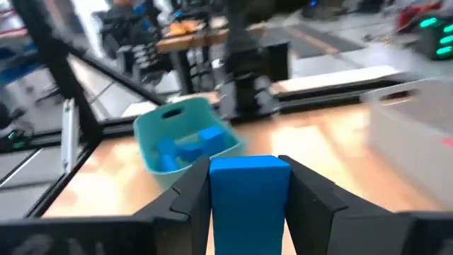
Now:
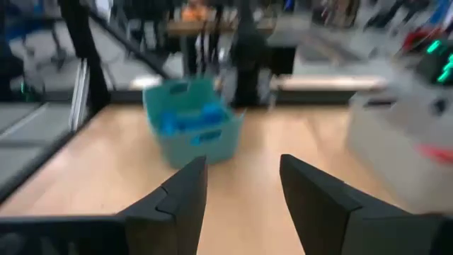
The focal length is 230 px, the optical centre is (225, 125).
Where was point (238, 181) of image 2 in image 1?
hidden
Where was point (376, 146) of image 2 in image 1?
[404, 146]
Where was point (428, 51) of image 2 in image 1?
[422, 26]
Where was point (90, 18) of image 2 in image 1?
[69, 52]
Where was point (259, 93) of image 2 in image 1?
[260, 101]
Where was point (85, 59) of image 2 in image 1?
[71, 96]
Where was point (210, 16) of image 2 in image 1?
[198, 26]
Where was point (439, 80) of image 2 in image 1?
[439, 54]
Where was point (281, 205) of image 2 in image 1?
hidden
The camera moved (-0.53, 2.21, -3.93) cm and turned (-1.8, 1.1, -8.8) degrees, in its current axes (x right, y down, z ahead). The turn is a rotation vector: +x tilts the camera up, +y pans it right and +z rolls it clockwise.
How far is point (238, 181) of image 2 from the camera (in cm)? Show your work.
In image 1: hidden, so can't triangulate
Depth by eye ≈ 34.0 cm
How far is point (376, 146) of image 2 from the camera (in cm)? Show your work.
In image 1: (404, 146)
Lens distortion: small
Corrected for the turn = (404, 146) rotated by (1.8, -1.1, 8.8) degrees = (392, 165)
Shift in y = 165 - 146 = 19 px
Pixels from centre = 165 - 125 = 40 px
Depth = (focal length · move down - pixels from centre · move ahead) / shift = (230 · 2.21 - 40 · (-3.93)) / 19 = (508.3 - (-157.2)) / 19 = 665.5 / 19 = 35.0 cm
